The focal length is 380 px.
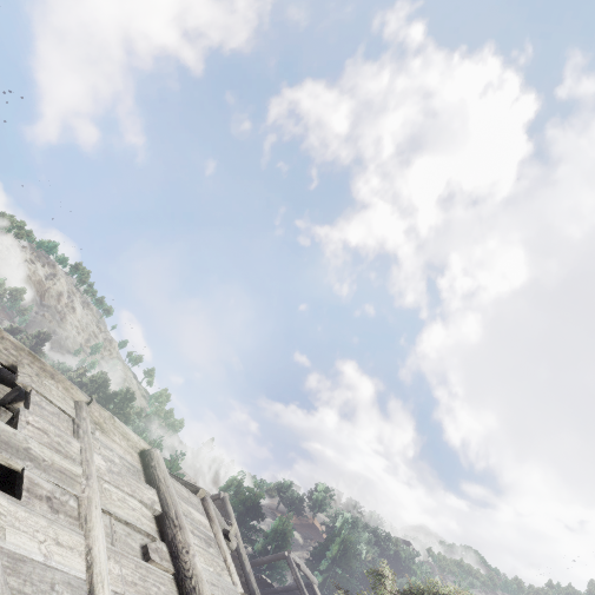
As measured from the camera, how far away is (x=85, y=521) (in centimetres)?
510

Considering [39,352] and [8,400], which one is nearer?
[8,400]

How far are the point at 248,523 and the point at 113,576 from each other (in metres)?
41.7

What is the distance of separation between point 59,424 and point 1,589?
3308 mm

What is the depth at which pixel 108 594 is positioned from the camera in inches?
174

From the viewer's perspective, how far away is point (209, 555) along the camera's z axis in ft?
26.3

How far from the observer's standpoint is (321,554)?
4310cm

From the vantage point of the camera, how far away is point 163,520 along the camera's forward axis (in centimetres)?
698

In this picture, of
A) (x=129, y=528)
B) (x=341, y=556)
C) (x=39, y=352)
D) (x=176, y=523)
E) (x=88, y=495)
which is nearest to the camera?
(x=88, y=495)

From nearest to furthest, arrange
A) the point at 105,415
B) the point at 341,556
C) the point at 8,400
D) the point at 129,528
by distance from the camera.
the point at 129,528
the point at 105,415
the point at 8,400
the point at 341,556

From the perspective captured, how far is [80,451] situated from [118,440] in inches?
68.4

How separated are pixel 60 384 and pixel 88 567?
3515mm

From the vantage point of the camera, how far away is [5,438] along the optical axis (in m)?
4.90

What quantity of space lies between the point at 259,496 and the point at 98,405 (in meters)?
41.0

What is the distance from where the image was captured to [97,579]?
14.7 feet

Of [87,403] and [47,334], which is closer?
[87,403]

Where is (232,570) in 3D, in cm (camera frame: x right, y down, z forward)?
(-146, 611, 842)

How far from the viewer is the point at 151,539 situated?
6384 millimetres

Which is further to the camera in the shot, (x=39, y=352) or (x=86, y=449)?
(x=39, y=352)

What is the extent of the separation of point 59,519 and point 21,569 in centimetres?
106

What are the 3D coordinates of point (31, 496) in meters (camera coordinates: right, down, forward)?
(-3.29, 2.46, 4.61)

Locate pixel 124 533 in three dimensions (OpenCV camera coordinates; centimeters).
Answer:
(-270, 366, 583)

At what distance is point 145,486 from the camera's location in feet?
23.8
